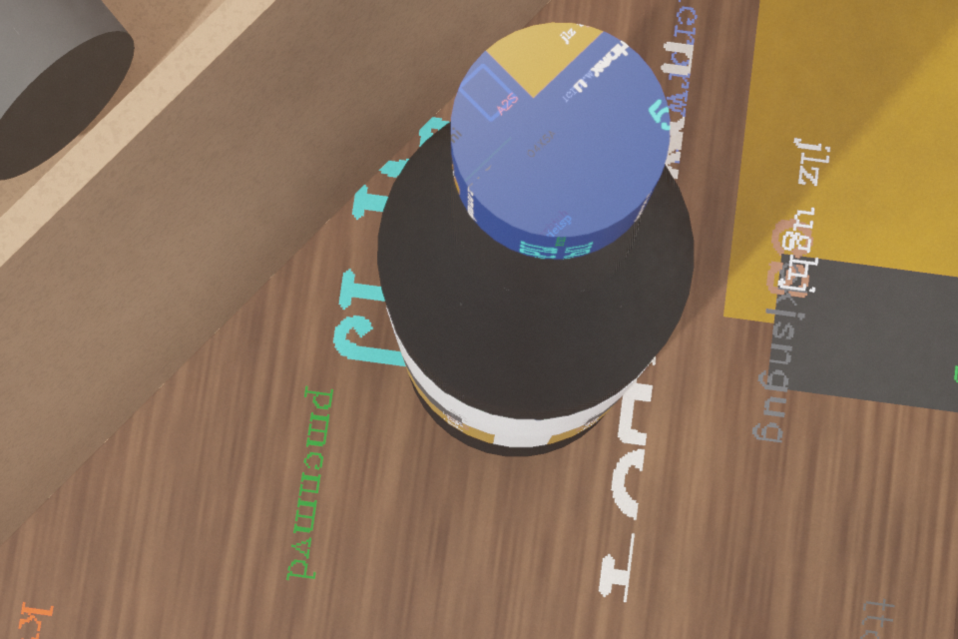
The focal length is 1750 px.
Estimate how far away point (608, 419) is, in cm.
46.4
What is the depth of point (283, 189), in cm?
40.7
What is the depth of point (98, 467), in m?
0.462
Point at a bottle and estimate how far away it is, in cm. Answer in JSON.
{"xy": [538, 242], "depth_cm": 24.2}
